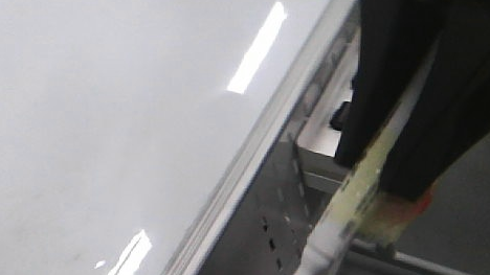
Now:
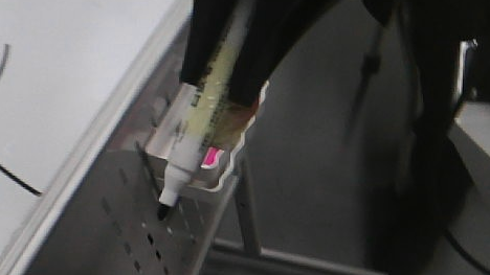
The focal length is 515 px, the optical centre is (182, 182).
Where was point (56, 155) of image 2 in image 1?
[229, 149]
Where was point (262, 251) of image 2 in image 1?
[396, 255]
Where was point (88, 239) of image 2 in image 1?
[239, 235]
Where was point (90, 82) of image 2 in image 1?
[264, 73]
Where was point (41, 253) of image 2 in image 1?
[212, 251]
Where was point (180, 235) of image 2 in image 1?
hidden
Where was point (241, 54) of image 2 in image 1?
moved
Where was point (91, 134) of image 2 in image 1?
[264, 129]
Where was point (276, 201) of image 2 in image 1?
hidden
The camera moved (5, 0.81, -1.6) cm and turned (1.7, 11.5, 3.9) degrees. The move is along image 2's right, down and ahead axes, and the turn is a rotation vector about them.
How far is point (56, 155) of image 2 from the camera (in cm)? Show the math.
Same point in image 1: (229, 149)
Lens distortion: small
With the camera's turn undone = (229, 149) rotated by (-1.7, -11.5, -3.9) degrees = (124, 165)
Disparity in x = 124 - 56 = 68 px
Pixels from centre = 124 - 182 = -58 px
Depth = (focal length * move right - pixels from centre * move ahead) / disparity = (515 * 5 - (-58) * (-1.6)) / 68 = (2575 - 92.8) / 68 = 2482.2 / 68 = 36.5 cm
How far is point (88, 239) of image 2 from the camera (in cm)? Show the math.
Same point in image 1: (239, 235)
Lens distortion: small
With the camera's turn undone = (239, 235) rotated by (-1.7, -11.5, -3.9) degrees = (139, 250)
Disparity in x = 139 - 88 = 51 px
Pixels from centre = 139 - 182 = -43 px
Depth = (focal length * move right - pixels from centre * move ahead) / disparity = (515 * 5 - (-43) * (-1.6)) / 51 = (2575 - 68.8) / 51 = 2506.2 / 51 = 49.1 cm
